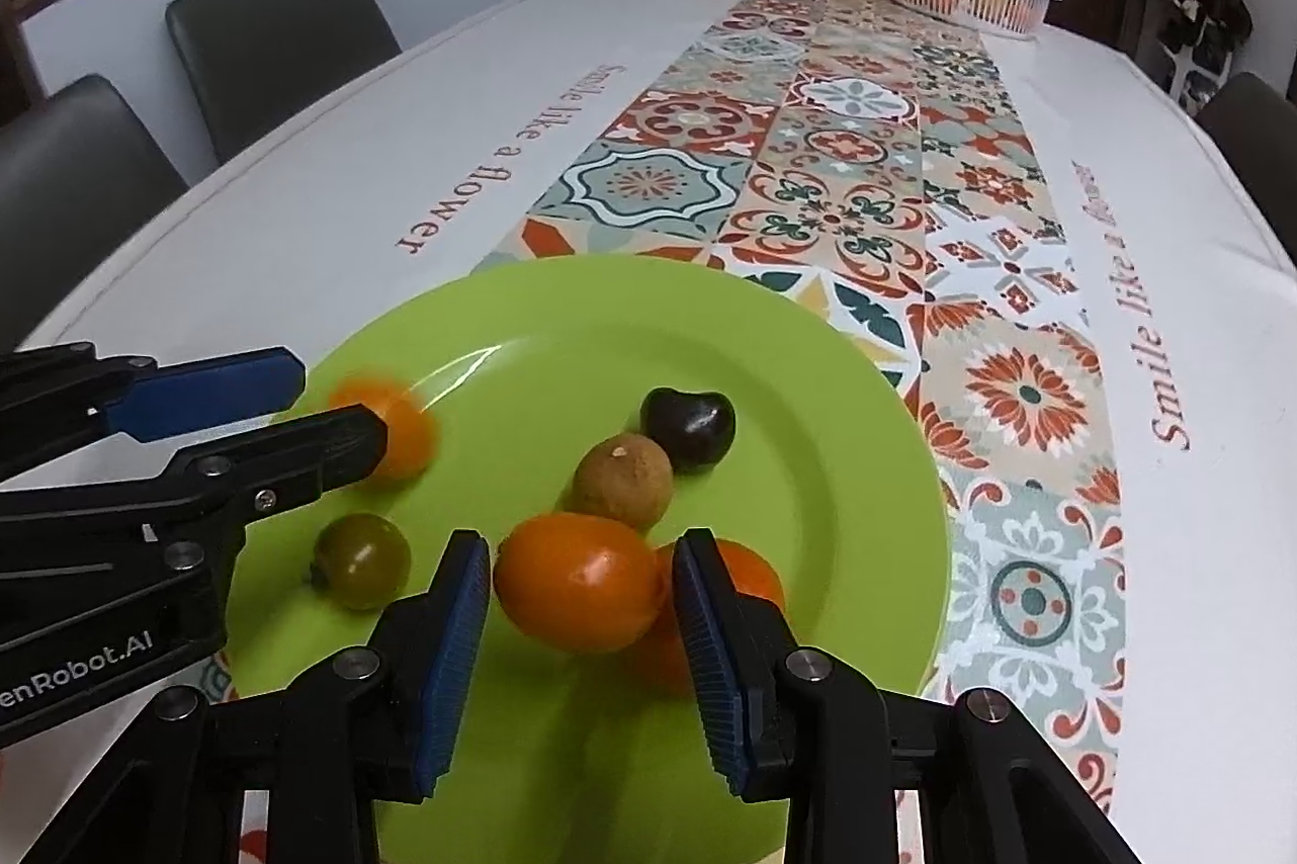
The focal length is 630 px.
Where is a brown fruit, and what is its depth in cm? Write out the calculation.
Position in the image: (624, 478)
Opposite edges: (578, 463), (672, 493)
Size in pixels = sqrt((672 - 578)**2 + (493 - 463)**2) = 99 px
Actual size ~ 2.7 cm
Depth = focal length * actual size / size in pixels = 630 * 2.7 / 99 = 17.2 cm
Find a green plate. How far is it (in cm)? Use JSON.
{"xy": [580, 793], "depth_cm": 12.4}
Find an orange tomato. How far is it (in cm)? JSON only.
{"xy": [580, 583], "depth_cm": 10.9}
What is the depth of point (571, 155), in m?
0.358
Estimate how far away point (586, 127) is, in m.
0.384
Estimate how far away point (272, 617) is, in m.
0.157
